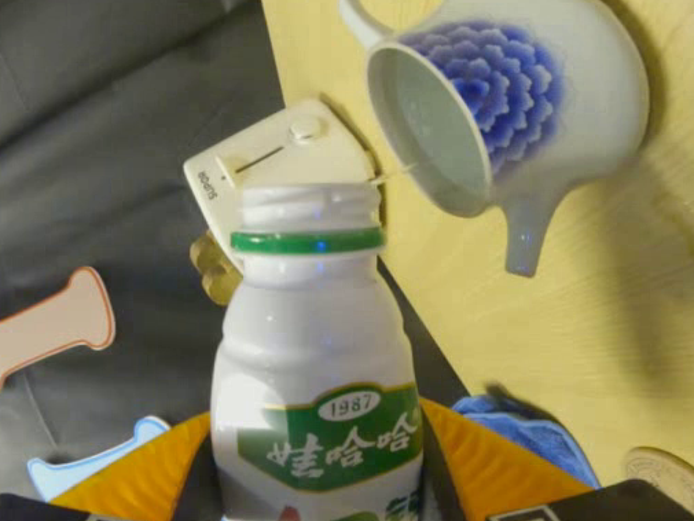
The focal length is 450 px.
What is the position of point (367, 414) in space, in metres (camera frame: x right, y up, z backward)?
(0.005, -0.041, -0.098)

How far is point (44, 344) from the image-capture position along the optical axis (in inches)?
21.54

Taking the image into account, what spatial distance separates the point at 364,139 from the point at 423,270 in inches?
7.38

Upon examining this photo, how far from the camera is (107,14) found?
0.46 m

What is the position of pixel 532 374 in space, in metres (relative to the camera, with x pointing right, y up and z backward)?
(0.173, -0.123, -0.372)

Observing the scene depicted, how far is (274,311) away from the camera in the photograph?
99 millimetres

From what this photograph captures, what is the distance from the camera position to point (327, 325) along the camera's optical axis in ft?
0.32

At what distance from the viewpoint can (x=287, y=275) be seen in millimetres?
100

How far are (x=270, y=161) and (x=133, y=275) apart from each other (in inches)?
13.50

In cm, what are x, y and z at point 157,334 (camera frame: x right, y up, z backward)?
(-25.5, -12.0, -55.2)

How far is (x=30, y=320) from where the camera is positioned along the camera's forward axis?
56.0cm

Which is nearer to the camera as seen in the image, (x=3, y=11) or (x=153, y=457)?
(x=153, y=457)

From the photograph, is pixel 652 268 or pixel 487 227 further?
pixel 487 227

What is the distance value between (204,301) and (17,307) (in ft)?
1.13

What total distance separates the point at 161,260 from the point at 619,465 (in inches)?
24.37

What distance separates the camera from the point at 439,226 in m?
0.39

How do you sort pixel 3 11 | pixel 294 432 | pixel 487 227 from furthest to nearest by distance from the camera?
1. pixel 3 11
2. pixel 487 227
3. pixel 294 432

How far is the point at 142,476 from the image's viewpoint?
9.4 cm

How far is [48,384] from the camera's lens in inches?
20.55

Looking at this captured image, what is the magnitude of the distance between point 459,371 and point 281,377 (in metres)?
0.53

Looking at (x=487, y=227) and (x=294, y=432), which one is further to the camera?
(x=487, y=227)

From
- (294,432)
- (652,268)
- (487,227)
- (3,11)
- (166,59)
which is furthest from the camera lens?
(166,59)

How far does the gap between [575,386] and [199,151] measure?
2.006 feet
